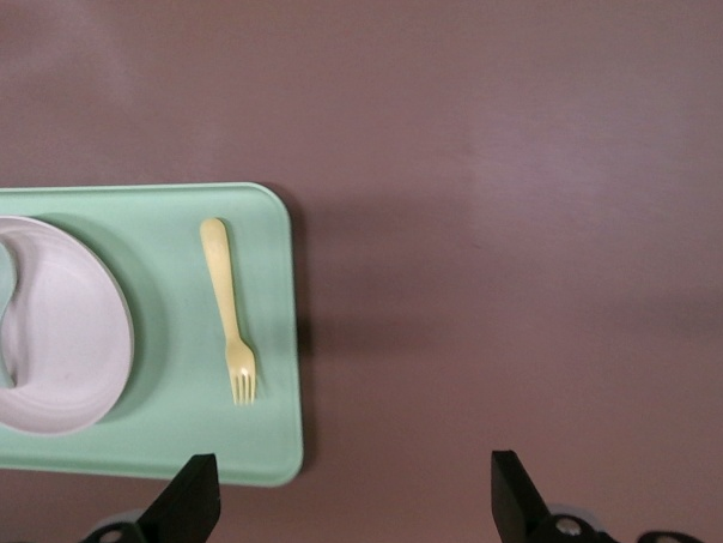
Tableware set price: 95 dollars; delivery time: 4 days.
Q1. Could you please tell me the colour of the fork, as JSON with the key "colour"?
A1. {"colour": "yellow"}

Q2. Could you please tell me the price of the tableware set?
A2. The tableware set costs 95 dollars.

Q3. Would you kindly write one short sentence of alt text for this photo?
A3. A robot gripper hovers near a tray holding a plate and a fork on a plain surface.

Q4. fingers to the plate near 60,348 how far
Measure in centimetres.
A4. 38.7 cm

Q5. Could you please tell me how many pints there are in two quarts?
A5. There are four pints in two quarts.

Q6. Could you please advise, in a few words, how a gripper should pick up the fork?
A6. Gently, around the middle of its handle.

